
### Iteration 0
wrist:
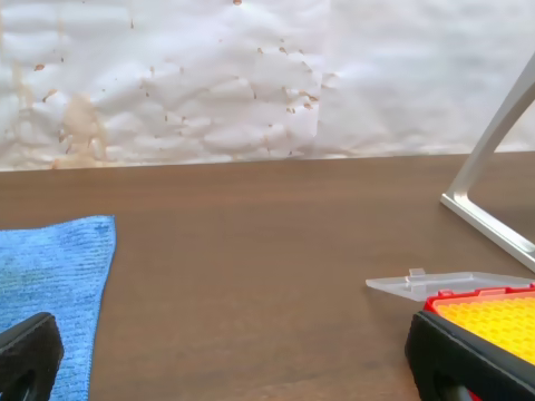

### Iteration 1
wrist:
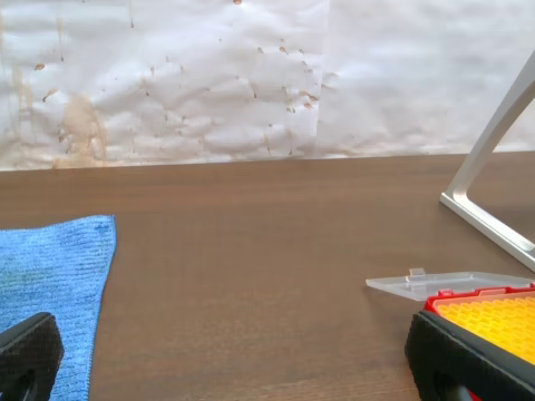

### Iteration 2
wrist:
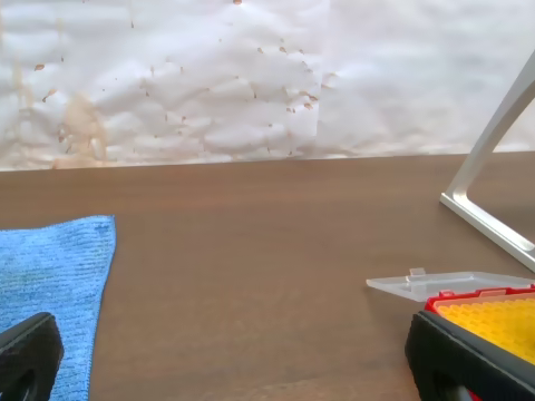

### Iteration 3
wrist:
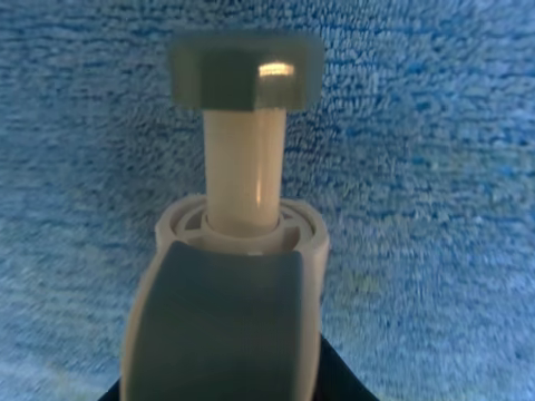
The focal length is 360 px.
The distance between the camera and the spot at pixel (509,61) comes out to 8.7 cm.
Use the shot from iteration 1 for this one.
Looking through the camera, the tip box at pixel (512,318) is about 27.4 cm away.
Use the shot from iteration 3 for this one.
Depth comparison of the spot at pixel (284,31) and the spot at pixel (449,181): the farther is the spot at pixel (449,181).
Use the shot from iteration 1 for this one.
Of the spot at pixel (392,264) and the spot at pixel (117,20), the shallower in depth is the spot at pixel (392,264).
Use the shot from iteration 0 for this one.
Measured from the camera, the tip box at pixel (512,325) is 26.9 cm away.
